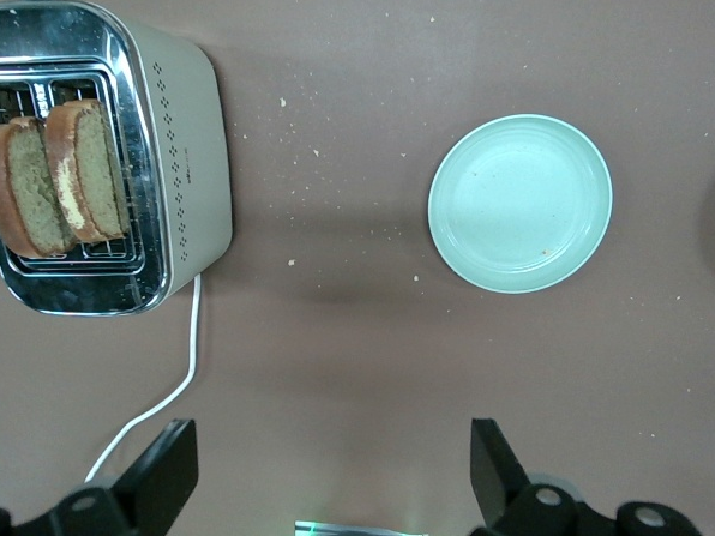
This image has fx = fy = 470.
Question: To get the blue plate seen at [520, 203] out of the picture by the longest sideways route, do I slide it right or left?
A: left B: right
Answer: A

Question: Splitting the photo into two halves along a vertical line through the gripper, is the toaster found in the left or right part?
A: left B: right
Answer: A

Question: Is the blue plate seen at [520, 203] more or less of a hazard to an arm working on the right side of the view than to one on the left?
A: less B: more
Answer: B

